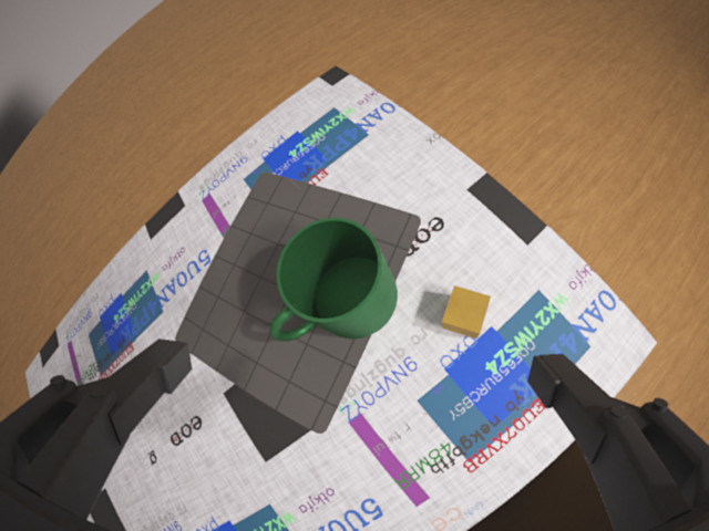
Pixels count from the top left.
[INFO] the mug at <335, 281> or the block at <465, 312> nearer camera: block
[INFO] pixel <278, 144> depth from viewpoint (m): 0.48
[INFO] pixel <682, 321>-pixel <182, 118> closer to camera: pixel <682, 321>
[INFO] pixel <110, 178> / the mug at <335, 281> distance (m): 2.16
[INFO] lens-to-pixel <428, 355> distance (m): 0.34
